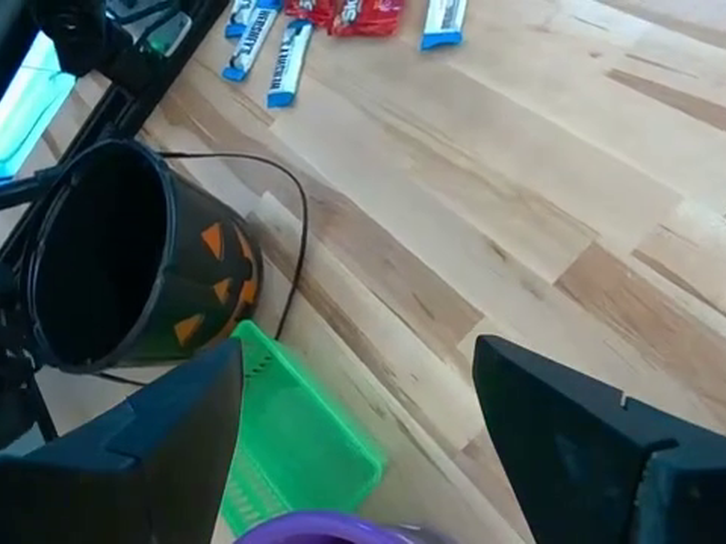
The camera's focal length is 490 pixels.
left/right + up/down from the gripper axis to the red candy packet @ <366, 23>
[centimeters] right by 3.1 cm, up by 11.3 cm
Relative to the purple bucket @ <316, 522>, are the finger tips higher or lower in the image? higher
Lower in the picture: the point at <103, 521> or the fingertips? the point at <103, 521>
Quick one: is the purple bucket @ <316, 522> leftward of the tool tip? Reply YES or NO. YES
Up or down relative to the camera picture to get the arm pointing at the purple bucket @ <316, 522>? down
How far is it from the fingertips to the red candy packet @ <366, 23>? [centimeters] 41.7 cm
